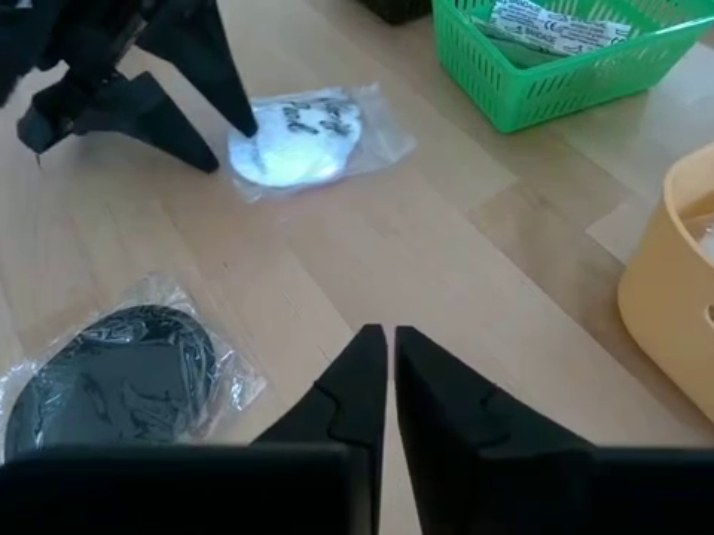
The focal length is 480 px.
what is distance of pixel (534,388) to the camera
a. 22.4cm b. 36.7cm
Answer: a.
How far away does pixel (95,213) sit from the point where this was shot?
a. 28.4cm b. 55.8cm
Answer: a.
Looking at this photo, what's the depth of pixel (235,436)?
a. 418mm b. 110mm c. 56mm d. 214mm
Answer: d.
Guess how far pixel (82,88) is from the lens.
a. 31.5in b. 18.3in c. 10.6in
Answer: c.
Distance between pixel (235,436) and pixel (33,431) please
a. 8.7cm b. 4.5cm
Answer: a.
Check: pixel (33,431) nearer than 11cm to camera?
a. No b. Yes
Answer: a.
